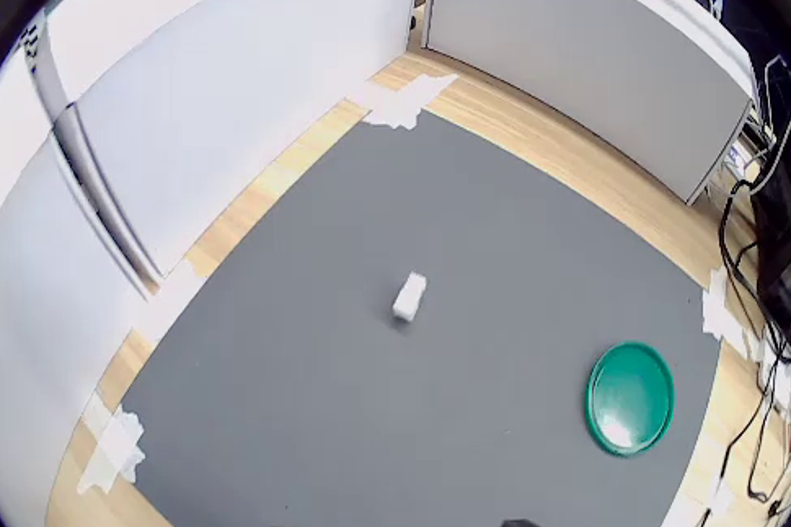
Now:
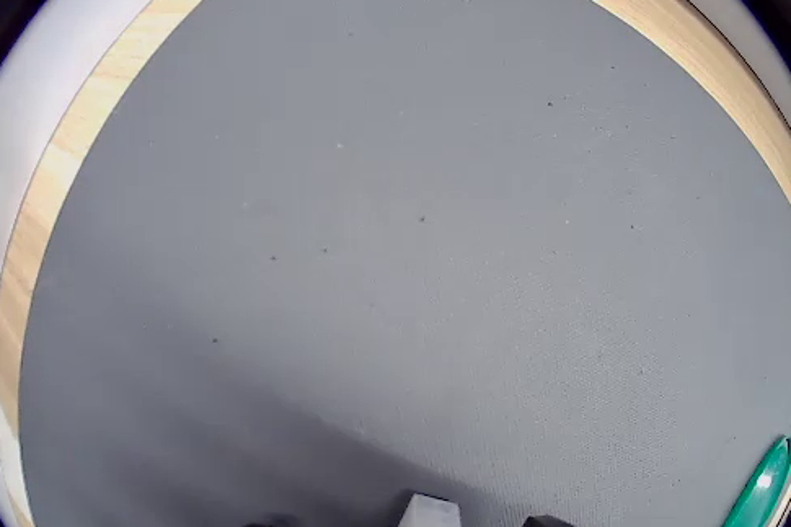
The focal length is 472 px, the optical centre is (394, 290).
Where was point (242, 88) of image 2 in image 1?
[367, 176]
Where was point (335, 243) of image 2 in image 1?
[395, 222]
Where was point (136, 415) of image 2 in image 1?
[315, 262]
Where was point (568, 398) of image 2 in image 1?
[464, 271]
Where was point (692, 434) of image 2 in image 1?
[528, 302]
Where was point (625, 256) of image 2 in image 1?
[488, 236]
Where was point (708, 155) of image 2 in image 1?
[544, 207]
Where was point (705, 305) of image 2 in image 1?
[530, 256]
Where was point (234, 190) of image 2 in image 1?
[365, 204]
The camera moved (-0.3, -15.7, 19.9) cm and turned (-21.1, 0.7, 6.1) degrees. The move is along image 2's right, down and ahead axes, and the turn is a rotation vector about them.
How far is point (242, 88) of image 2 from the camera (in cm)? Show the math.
Same point in image 1: (367, 176)
Lens distortion: too large to triangulate
Depth by eye ≈ 10.0 cm
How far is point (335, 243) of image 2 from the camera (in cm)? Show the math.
Same point in image 1: (395, 222)
Lens distortion: small
Without the rotation = (395, 222) rotated by (21.1, -0.7, -6.1) degrees = (371, 26)
Disparity in y = 26 - 243 = -217 px
Pixels from centre = 26 - 290 = -264 px
Depth = (focal length · move down - pixels from centre · move ahead) / disparity = (472 · (-15.7) - (-264) · 19.9) / (-217) = (-7410.4 - (-5253.6)) / (-217) = -2156.8 / (-217) = 9.9 cm
